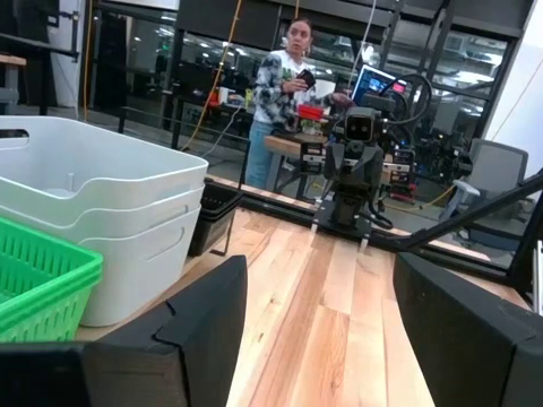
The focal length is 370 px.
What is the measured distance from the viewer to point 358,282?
57.9 centimetres

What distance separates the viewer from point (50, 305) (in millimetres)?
263

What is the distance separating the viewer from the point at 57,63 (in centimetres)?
348.3

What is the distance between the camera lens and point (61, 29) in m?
3.35

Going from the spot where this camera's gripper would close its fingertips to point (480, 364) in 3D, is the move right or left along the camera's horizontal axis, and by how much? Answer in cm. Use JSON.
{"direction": "right", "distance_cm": 2.4}

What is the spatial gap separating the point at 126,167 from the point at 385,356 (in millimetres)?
366

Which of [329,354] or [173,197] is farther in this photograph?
[329,354]

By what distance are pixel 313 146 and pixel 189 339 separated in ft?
1.92

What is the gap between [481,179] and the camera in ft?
6.99

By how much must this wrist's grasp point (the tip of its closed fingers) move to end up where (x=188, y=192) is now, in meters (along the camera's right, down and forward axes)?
(-0.096, -0.031, 0.257)

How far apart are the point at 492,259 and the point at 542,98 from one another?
3.16 metres

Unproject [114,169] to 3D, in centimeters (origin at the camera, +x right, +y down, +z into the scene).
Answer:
(-18.1, -4.0, 43.0)

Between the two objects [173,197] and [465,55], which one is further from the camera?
[465,55]

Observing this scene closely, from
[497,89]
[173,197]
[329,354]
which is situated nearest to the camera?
[173,197]

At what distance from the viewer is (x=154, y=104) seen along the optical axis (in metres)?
3.73

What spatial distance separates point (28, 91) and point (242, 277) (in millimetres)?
4049

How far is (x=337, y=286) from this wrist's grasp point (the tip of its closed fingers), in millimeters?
460

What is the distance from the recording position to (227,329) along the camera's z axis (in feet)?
0.27

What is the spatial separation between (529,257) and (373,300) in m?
0.39

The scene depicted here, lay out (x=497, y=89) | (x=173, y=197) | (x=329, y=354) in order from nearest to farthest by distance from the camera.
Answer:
(x=173, y=197), (x=329, y=354), (x=497, y=89)

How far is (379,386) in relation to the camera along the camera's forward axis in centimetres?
36.2

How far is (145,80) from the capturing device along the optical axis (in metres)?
3.72

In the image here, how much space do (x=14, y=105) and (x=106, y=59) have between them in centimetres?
109.5

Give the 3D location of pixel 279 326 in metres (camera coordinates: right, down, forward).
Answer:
(0.010, 0.143, 0.425)

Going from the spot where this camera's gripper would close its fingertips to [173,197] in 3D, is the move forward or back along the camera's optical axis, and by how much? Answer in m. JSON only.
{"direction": "forward", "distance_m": 0.235}

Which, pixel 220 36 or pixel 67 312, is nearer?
pixel 67 312

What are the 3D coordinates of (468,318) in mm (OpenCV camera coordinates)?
(38, 22, 68)
